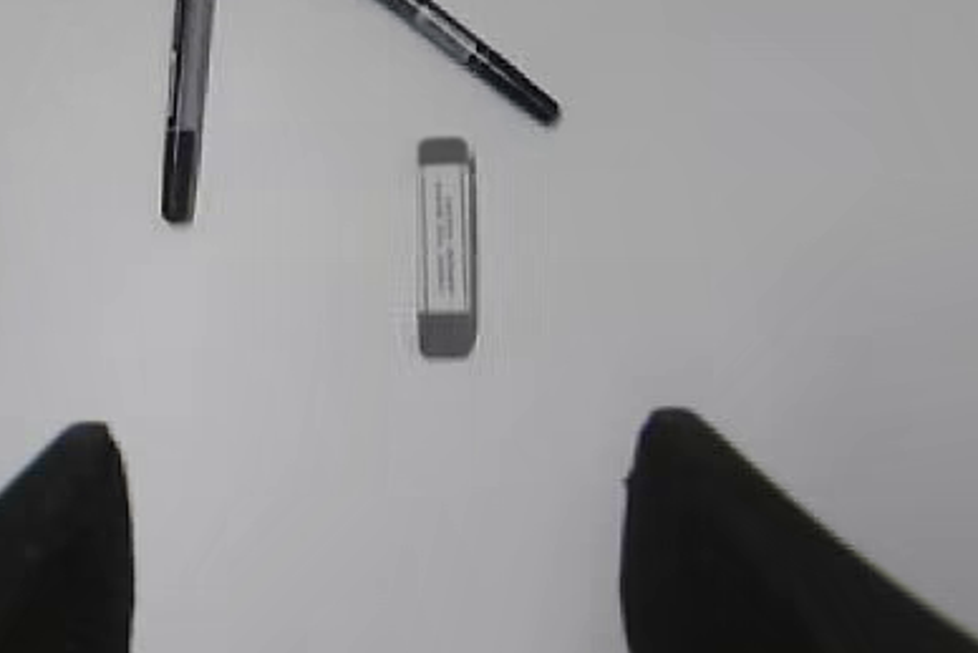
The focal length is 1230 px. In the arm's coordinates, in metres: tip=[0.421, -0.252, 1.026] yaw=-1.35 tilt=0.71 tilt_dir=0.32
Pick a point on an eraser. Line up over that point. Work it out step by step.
Eraser: at (447, 245)
Going straight down, the gripper lands at: (439, 573)
Offset right in the image ≈ 0.005 m
Offset up in the image ≈ 0.094 m
Image right, in the arm's axes = (cos(yaw), sin(yaw)) = (cos(-1.35), sin(-1.35)) = (0.219, -0.976)
Image up, in the arm's axes = (-sin(yaw), cos(yaw)) = (0.976, 0.219)
Move = offset right × image right + offset up × image up = 0.005 × (0.219, -0.976) + 0.094 × (0.976, 0.219) = (0.093, 0.016) m
Target = tip + move = (0.421, -0.252) + (0.093, 0.016) = (0.514, -0.236) m
Distance to move = √(0.093² + 0.016²) = 0.094 m
Lined up before the move (within 0.02 m)? 0.094 ≥ 0.02, so no
